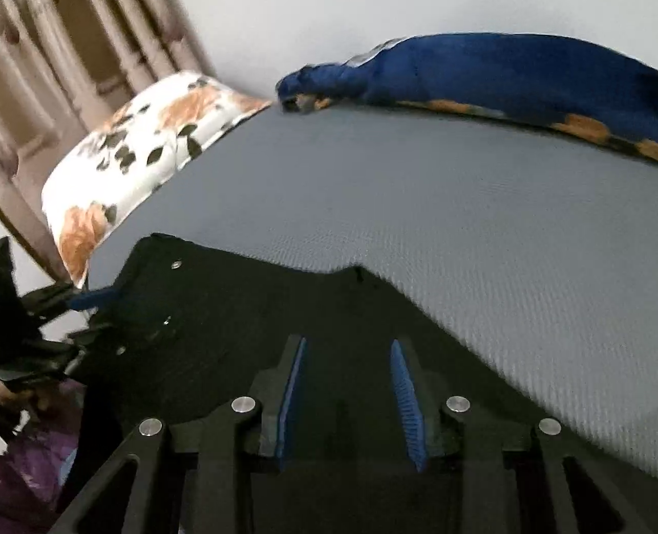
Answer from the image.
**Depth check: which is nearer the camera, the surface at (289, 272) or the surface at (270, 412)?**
The surface at (270, 412)

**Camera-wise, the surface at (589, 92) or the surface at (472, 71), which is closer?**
The surface at (589, 92)

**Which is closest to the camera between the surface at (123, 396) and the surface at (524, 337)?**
The surface at (524, 337)

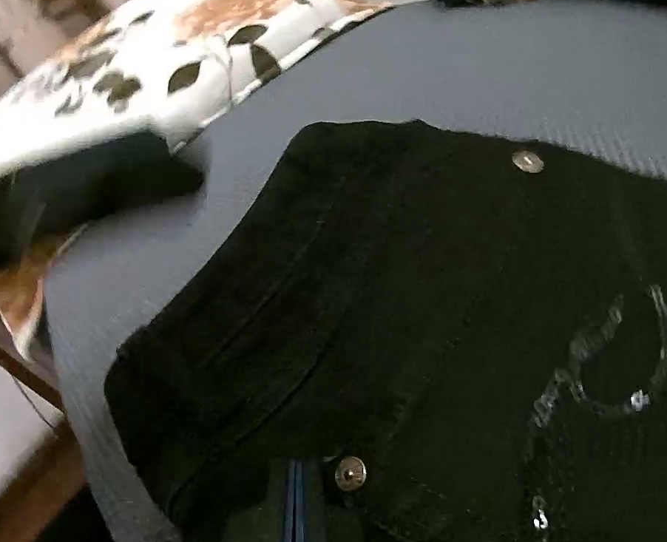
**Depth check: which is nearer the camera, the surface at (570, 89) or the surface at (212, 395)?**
The surface at (212, 395)

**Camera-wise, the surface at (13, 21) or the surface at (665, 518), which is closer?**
The surface at (665, 518)

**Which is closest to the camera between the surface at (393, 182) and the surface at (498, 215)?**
The surface at (498, 215)

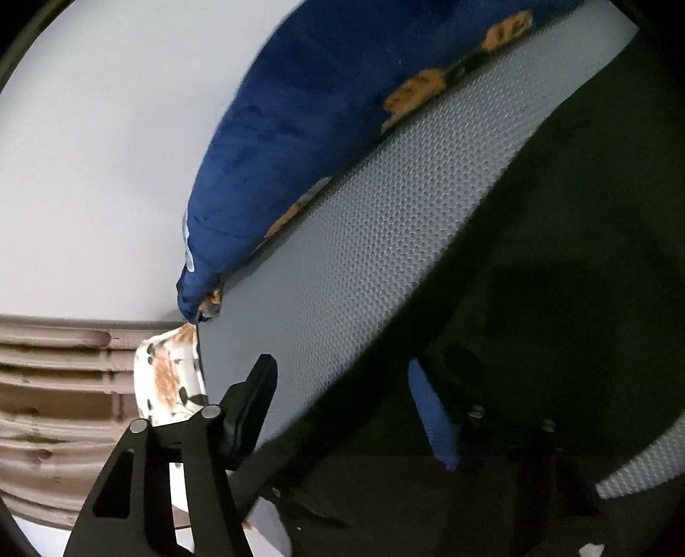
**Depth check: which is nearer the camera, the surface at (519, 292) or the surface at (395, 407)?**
The surface at (519, 292)

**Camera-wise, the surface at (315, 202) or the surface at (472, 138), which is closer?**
The surface at (472, 138)

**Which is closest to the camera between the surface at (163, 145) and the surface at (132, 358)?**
The surface at (163, 145)

